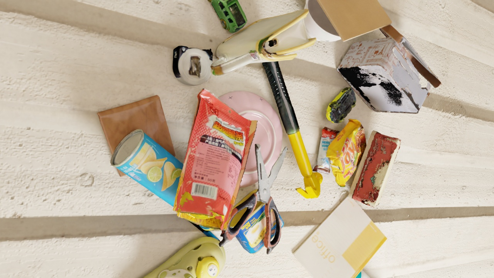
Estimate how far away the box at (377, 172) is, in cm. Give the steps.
Endpoints: (387, 135), (361, 206)
Real span: about 17.6 cm
Span in the image = sqrt((387 - 361)^2 + (206 - 135)^2) = 76 px
Focal length: about 350 px
Distance = focal length * real span / span in the image = 350 * 17.6 / 76 = 81.1 cm
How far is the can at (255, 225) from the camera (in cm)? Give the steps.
Endpoints: (240, 201), (271, 241)
Real span: about 10.2 cm
Span in the image = sqrt((271 - 240)^2 + (241 - 201)^2) = 51 px
Distance = focal length * real span / span in the image = 350 * 10.2 / 51 = 70.0 cm
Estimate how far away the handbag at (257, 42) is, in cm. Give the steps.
Endpoints: (211, 64), (316, 39)
Real span: about 18.0 cm
Span in the image = sqrt((316 - 211)^2 + (64 - 39)^2) = 108 px
Distance = focal length * real span / span in the image = 350 * 18.0 / 108 = 58.3 cm
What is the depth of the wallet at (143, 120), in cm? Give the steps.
Endpoints: (106, 141), (167, 123)
Real span: about 10.5 cm
Span in the image = sqrt((167 - 106)^2 + (141 - 123)^2) = 64 px
Distance = focal length * real span / span in the image = 350 * 10.5 / 64 = 57.4 cm
